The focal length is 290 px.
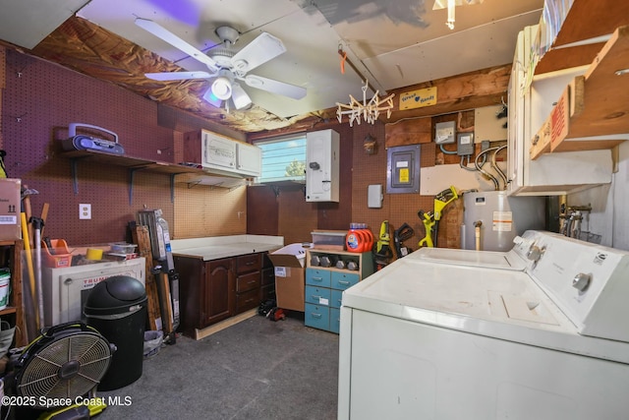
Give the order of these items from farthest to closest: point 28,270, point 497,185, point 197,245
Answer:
point 197,245 > point 497,185 > point 28,270

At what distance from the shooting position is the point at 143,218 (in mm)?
3020

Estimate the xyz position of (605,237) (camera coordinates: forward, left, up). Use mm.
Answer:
(1207, -1234, -117)

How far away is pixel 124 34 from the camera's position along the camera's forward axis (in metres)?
2.01

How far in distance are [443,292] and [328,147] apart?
2.65m

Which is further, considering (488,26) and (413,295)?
(488,26)

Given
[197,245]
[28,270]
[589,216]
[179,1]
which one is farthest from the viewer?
[197,245]

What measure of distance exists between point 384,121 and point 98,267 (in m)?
3.13

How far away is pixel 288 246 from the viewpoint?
12.4 ft

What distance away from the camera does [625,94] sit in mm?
699

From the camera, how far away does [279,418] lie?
1.81 meters

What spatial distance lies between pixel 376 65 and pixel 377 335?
224 centimetres

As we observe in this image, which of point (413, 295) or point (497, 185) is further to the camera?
point (497, 185)

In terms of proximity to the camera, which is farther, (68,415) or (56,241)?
(56,241)

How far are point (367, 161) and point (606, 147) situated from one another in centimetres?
244

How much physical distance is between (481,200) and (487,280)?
1.24m

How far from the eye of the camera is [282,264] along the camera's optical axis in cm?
346

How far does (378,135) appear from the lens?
3.43 meters

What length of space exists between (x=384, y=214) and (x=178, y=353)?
8.38ft

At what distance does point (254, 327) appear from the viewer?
3236mm

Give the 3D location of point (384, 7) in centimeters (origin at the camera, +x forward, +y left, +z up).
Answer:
(171, -42, 122)

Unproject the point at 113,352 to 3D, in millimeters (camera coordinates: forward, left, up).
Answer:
(1943, 1370, -972)

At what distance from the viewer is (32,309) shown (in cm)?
209
